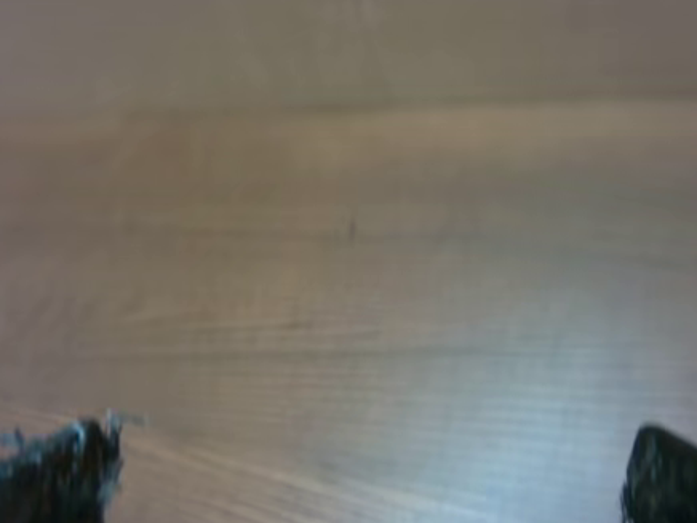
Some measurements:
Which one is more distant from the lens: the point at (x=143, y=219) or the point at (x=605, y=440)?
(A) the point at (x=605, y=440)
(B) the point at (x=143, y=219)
(B) the point at (x=143, y=219)
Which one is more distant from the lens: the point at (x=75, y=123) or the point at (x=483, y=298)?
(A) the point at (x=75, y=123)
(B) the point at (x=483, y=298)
(A) the point at (x=75, y=123)
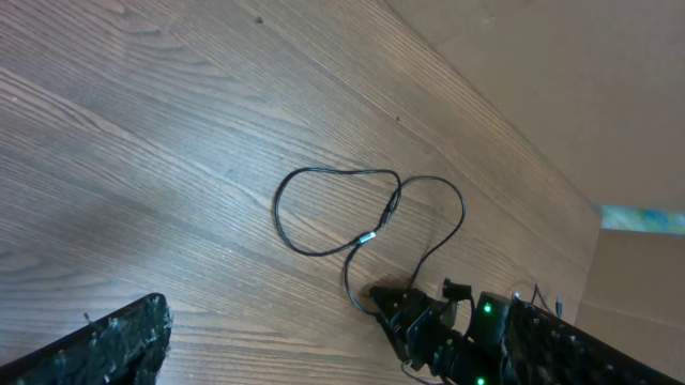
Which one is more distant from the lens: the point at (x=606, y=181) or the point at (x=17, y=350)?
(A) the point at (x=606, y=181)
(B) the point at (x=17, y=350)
(A) the point at (x=606, y=181)
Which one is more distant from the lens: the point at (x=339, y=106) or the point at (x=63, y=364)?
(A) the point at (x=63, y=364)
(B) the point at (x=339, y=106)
(B) the point at (x=339, y=106)
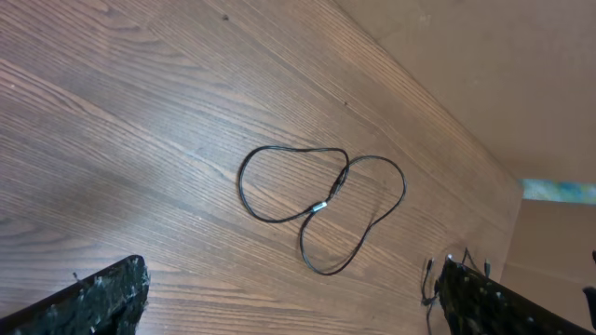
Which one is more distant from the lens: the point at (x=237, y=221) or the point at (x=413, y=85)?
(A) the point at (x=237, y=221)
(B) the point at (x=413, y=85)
(B) the point at (x=413, y=85)
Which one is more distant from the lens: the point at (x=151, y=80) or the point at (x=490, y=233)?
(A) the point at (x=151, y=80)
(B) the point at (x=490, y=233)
(B) the point at (x=490, y=233)
